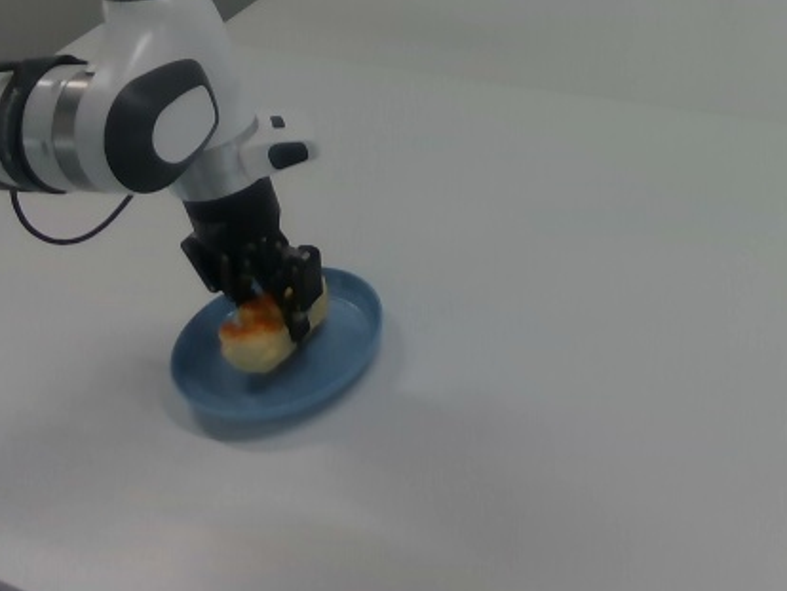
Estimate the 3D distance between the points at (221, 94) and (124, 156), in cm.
11.7
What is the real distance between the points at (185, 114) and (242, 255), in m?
0.20
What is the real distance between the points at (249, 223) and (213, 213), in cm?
3.1
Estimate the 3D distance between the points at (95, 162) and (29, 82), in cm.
8.8
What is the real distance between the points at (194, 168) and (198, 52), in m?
0.10
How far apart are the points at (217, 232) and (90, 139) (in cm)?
18.3
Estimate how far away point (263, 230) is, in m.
0.99
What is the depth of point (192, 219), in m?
0.98
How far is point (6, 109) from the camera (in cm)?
84.5
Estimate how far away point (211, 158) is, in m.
0.94
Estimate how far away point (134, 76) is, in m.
0.84
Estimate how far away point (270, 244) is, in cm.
100.4
